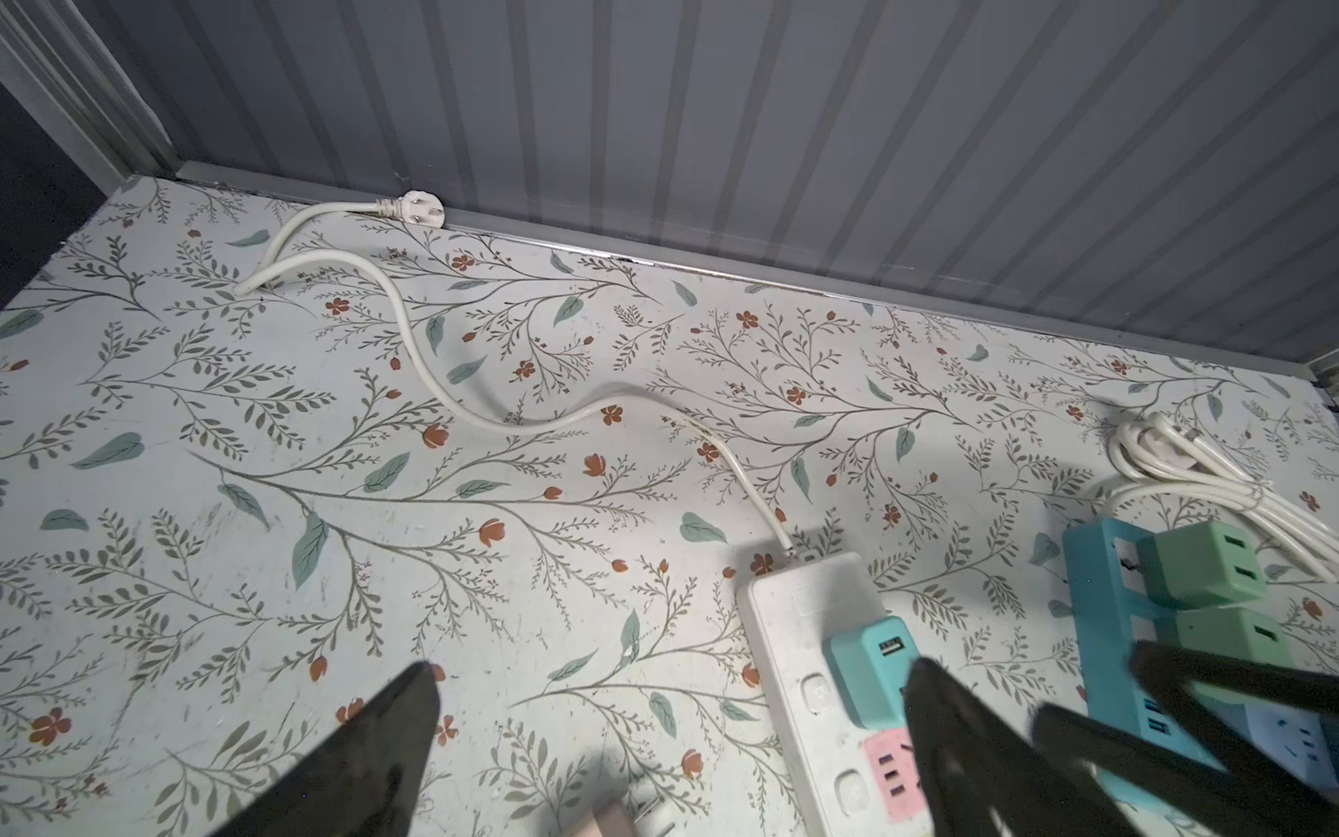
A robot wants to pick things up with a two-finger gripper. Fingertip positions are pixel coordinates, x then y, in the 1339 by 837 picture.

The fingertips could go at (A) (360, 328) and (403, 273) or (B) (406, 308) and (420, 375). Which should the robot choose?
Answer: A

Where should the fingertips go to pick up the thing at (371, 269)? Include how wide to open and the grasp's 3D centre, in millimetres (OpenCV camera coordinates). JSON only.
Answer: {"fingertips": [[368, 343], [430, 291]], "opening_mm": 53, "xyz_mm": [-180, -63, 312]}

